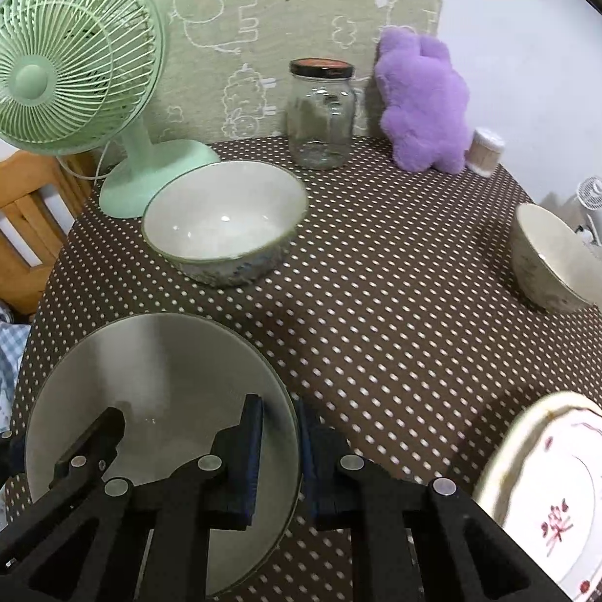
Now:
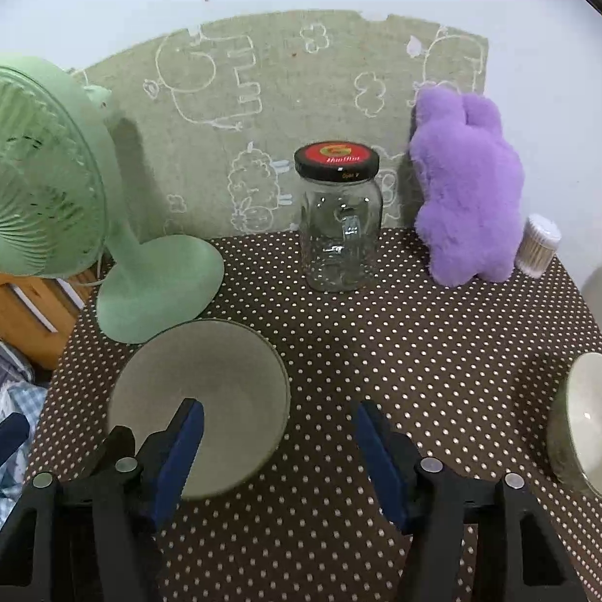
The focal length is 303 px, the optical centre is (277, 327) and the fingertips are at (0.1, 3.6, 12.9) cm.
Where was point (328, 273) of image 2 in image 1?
[312, 156]
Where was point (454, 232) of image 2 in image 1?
[413, 127]
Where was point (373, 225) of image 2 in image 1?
[349, 116]
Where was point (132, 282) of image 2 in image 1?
[136, 170]
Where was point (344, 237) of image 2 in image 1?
[329, 118]
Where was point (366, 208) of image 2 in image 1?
[344, 100]
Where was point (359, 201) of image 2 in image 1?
[340, 93]
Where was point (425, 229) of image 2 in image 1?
[389, 126]
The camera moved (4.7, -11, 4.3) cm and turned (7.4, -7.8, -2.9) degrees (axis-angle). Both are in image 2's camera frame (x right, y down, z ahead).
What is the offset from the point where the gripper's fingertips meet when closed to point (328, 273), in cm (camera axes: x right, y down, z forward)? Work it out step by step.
In image 1: (312, 156)
Lens distortion: too large to triangulate
Depth ≈ 27.8 cm
Right of the camera ≈ 4.8 cm
Down from the camera ≈ -5.1 cm
Offset = (right, down, depth) − fingertips = (4.8, -5.1, 27.8) − (0.1, 3.6, 12.9) = (4.7, -8.7, 14.9) cm
Between the fingers? no
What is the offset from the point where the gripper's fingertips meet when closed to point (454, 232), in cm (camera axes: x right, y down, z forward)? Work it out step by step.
In image 1: (413, 127)
Lens distortion: too large to triangulate
Depth ≈ 24.7 cm
Right of the camera ≈ 17.3 cm
Down from the camera ≈ -9.2 cm
Offset = (right, down, depth) − fingertips = (17.3, -9.2, 24.7) − (0.1, 3.6, 12.9) = (17.2, -12.8, 11.8) cm
Between the fingers? no
